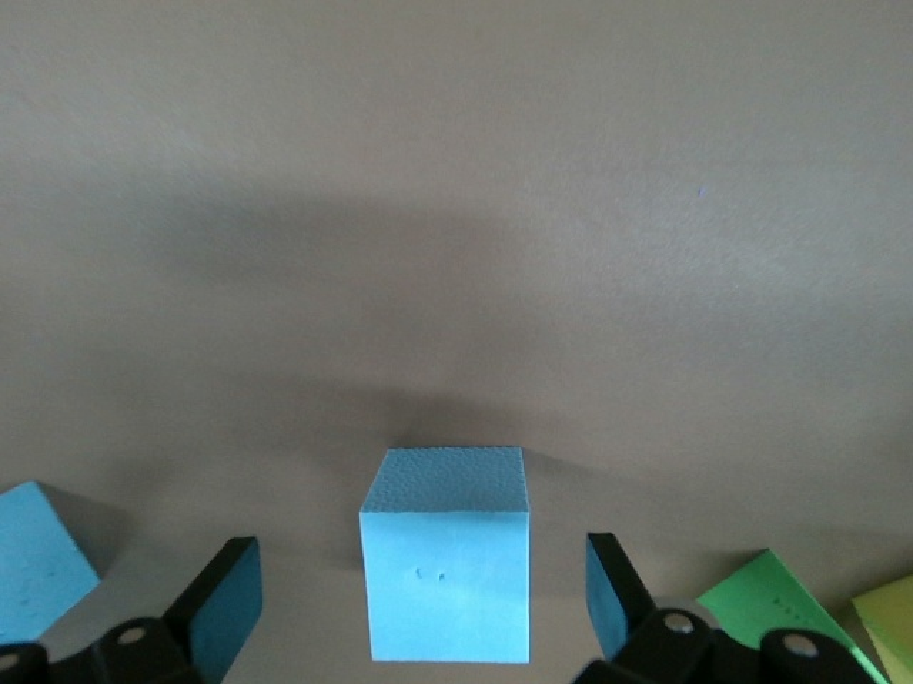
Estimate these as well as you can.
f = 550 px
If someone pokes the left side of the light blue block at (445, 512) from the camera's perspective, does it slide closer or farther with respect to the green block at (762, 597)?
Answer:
Closer
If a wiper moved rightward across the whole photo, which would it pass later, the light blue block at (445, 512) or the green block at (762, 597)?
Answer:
The green block
